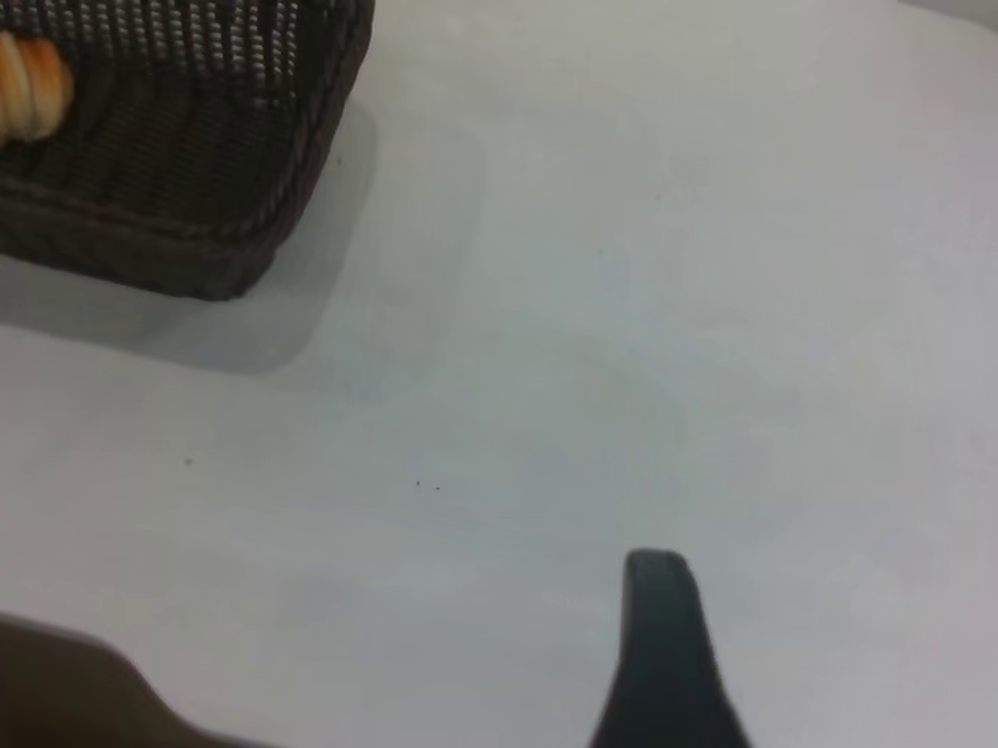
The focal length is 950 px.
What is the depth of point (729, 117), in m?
0.612
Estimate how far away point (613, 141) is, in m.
0.590
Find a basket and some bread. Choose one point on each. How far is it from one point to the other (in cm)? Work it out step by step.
Basket: pixel (175, 178), depth ≈ 51.6 cm
Bread: pixel (36, 78), depth ≈ 49.2 cm
Offset in the image plane ≈ 7.8 cm
Depth offset = 51.6 - 49.2 = 2.4 cm
Straight-line distance = sqrt(offset in the image plane^2 + depth offset^2) = sqrt(7.8^2 + 2.4^2) = 8.2 cm
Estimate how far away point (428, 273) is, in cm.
52.2
